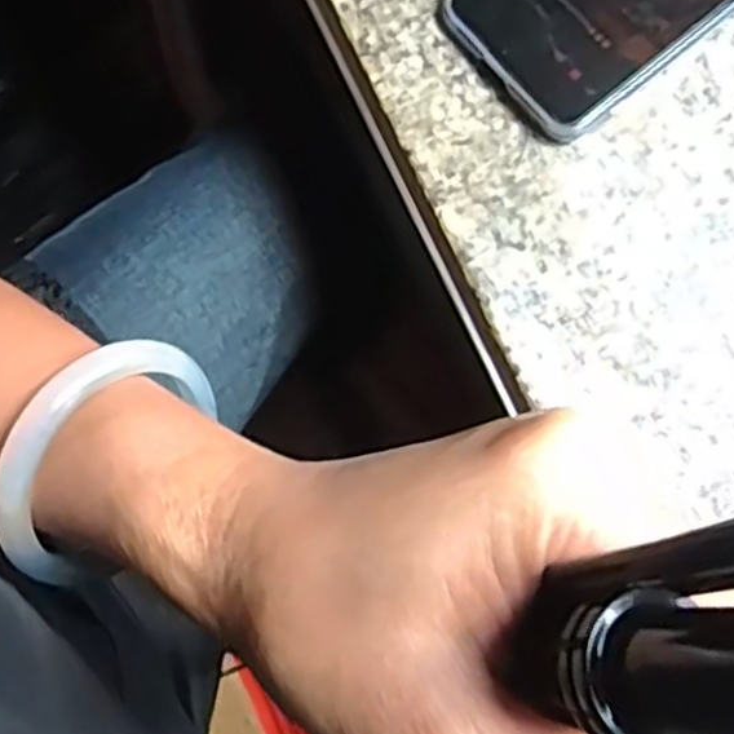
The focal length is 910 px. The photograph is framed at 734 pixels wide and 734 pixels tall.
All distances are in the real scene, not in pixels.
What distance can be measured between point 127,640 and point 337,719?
0.277 meters

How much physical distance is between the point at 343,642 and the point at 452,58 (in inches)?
10.05

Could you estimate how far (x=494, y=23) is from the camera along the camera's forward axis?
1.125 feet

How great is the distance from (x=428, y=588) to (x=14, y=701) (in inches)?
5.13

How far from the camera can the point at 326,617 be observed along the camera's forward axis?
16.3 cm

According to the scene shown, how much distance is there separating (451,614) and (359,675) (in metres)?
0.020

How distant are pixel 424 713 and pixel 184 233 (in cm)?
33.2

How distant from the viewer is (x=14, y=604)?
0.245m

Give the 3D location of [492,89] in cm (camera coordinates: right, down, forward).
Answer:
(4.7, -10.6, 34.9)

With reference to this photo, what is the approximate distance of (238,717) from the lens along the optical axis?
1.841 feet

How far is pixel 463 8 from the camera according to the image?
34.4 cm

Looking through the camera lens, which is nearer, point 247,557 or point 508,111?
point 247,557

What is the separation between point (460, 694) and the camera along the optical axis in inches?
6.09

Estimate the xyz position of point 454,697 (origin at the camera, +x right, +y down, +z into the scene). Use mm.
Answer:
(14, 55, 155)

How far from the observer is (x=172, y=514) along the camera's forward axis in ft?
0.635

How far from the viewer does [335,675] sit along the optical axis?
16.2cm

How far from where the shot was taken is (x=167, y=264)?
17.34 inches

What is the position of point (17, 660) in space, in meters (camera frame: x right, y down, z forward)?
(-0.093, 0.078, 0.235)

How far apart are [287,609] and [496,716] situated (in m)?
0.041
